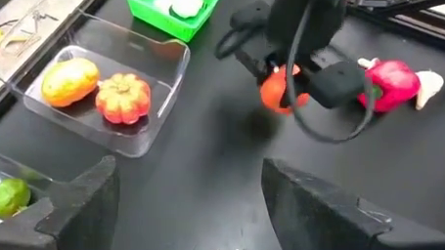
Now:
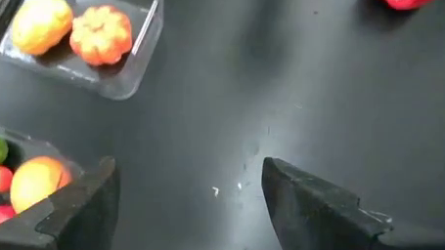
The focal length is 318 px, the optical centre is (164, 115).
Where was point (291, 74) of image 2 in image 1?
[286, 153]
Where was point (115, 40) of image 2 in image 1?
[138, 103]
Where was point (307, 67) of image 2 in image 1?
[299, 149]
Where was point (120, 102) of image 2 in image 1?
[132, 159]
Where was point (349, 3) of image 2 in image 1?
hidden
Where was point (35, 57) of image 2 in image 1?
[57, 108]
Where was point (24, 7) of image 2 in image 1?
[54, 65]
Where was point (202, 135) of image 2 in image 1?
[205, 199]
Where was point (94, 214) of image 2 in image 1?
on the gripper
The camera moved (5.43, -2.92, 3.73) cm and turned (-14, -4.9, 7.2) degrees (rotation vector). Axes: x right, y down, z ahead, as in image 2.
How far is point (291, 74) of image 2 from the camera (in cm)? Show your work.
In image 1: (286, 153)
Lens distortion: small
Without the rotation = (286, 153) rotated by (14, 4.9, -7.2) degrees = (318, 57)
Parallax in x = 318 − 291 = 27 px
Pixels from centre = 318 − 164 = 154 px
Depth = (focal length × move right − pixels from centre × move ahead) / parallax = (318 × 5.43 − 154 × 3.73) / 27 = (1726.74 − 574.42) / 27 = 1152.32 / 27 = 42.7 cm
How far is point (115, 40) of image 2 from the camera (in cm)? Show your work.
In image 1: (138, 103)
Lens distortion: small
Without the rotation = (138, 103) rotated by (14, 4.9, -7.2) degrees = (158, 25)
Parallax in x = 158 − 115 = 43 px
Pixels from centre = 158 − 164 = -6 px
Depth = (focal length × move right − pixels from centre × move ahead) / parallax = (318 × 5.43 − (-6) × 3.73) / 43 = (1726.74 − (-22.38)) / 43 = 1749.12 / 43 = 40.7 cm
